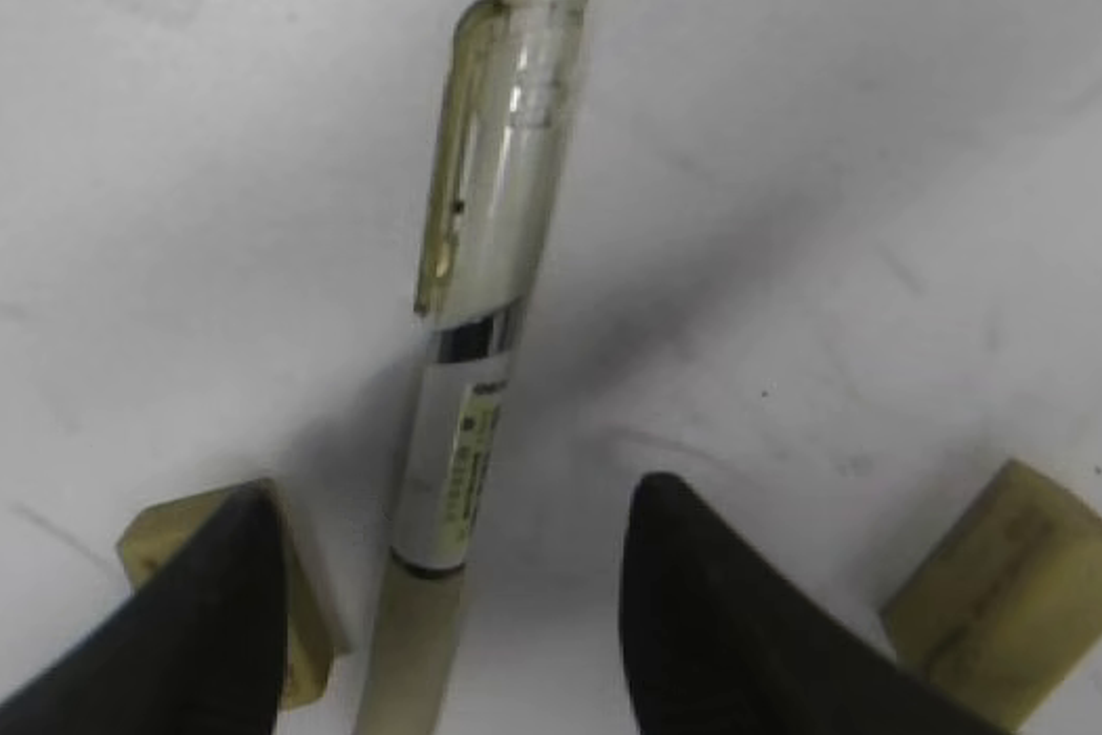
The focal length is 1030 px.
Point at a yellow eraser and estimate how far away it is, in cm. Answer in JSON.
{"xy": [1027, 582], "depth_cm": 13.3}
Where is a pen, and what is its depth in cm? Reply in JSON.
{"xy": [517, 40], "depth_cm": 12.9}
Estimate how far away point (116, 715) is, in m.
0.074
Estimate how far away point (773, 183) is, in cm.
13.8
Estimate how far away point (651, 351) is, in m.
0.147
